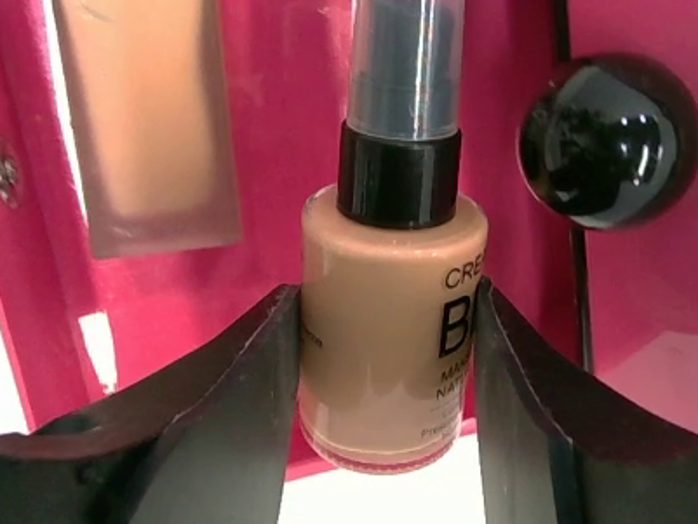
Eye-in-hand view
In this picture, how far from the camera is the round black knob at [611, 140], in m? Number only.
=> 0.104
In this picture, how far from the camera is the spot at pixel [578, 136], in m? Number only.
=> 0.106
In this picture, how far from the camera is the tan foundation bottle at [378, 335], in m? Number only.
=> 0.125
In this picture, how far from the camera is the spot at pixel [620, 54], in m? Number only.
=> 0.113
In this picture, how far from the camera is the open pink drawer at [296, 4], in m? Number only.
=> 0.171
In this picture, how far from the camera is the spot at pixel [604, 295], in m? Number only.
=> 0.146
